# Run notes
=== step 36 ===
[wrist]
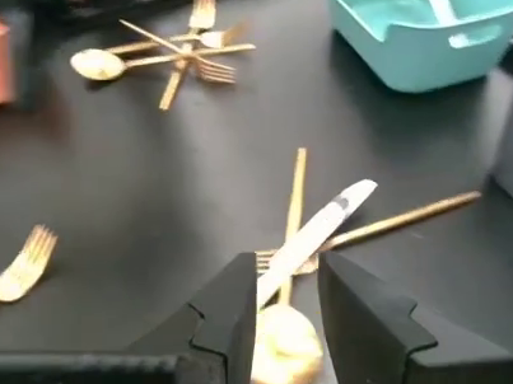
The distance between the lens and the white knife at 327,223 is 12 inches.
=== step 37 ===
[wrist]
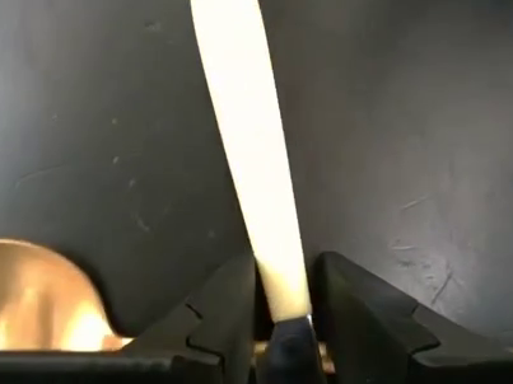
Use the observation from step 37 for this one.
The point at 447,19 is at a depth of 5 inches.
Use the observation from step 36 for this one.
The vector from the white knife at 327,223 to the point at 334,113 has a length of 6 inches.
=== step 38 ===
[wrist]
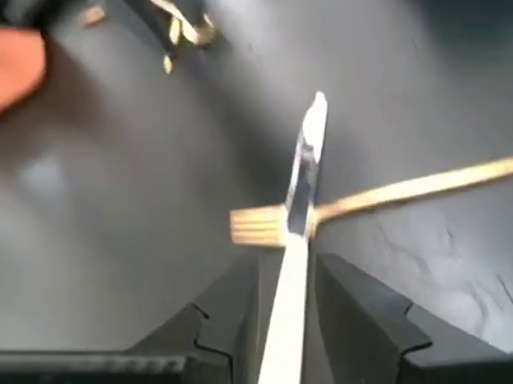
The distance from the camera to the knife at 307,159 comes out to 11 inches.
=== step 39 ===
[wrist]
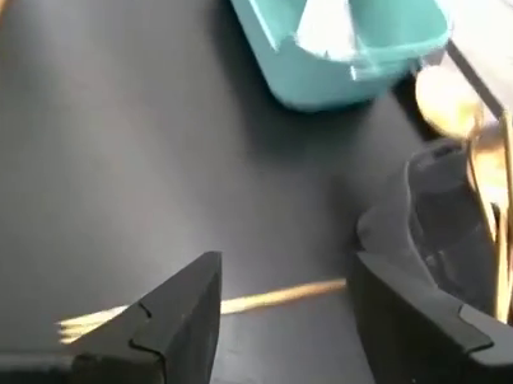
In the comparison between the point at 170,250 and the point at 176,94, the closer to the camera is the point at 170,250.
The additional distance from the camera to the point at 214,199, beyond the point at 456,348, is 9 inches.
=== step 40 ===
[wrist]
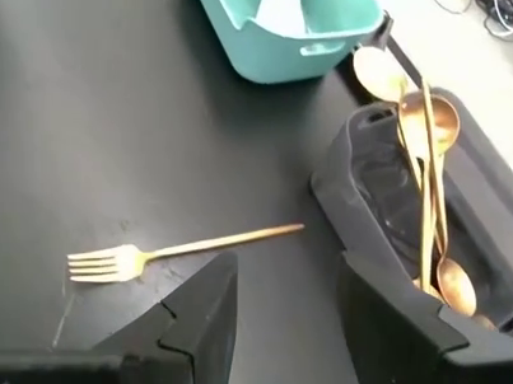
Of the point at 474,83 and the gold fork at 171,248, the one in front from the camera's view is the gold fork at 171,248.
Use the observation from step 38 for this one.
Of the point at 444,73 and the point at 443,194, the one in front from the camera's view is the point at 443,194.
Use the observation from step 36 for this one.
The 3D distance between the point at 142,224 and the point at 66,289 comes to 3 inches.
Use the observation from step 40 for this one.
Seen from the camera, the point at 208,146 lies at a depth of 14 inches.
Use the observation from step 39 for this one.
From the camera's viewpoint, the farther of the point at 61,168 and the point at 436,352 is the point at 61,168.
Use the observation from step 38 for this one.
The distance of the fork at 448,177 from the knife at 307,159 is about 3 inches.
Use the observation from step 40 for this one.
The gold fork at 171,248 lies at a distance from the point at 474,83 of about 86 inches.
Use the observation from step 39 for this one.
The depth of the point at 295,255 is 12 inches.
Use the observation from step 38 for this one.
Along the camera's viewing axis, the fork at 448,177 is 9 inches out.
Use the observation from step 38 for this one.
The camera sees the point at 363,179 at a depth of 10 inches.
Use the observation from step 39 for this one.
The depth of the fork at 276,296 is 11 inches.
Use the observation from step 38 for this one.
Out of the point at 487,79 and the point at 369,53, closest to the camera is the point at 487,79.
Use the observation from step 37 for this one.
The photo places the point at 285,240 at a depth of 4 inches.
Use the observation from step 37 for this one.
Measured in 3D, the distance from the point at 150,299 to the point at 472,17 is 5 inches.
